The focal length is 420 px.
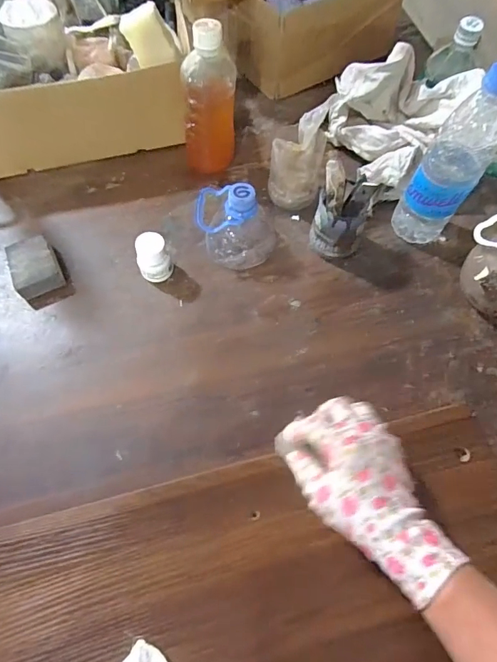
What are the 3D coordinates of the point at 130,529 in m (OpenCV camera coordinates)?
(-0.109, 0.183, 0.387)

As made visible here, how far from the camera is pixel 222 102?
1.683 ft

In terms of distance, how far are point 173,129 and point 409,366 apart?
0.45 m

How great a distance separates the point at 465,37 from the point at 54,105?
52.6 centimetres

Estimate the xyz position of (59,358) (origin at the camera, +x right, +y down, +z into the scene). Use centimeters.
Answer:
(-21.3, 3.1, 47.5)

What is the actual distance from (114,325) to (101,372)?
62 millimetres

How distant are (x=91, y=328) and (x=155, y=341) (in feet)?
0.26

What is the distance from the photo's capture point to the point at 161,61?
51.7cm

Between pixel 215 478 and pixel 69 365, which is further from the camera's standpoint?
pixel 69 365

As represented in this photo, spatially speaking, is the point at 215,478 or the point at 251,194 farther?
the point at 251,194

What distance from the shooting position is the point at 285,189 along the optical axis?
54.5 centimetres

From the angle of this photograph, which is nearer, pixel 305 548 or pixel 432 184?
pixel 305 548

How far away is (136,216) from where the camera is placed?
548mm

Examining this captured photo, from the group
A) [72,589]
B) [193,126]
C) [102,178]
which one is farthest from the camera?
[102,178]

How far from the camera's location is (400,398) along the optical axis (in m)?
0.46

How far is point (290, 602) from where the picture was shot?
358 millimetres

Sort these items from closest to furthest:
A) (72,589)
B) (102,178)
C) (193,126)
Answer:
1. (72,589)
2. (193,126)
3. (102,178)

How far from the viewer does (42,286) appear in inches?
19.67

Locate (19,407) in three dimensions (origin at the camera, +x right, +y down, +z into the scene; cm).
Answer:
(-24.1, 8.0, 44.4)

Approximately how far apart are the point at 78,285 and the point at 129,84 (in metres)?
0.26

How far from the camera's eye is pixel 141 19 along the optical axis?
487mm

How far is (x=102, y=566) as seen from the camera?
0.37m

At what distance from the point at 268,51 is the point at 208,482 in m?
0.58
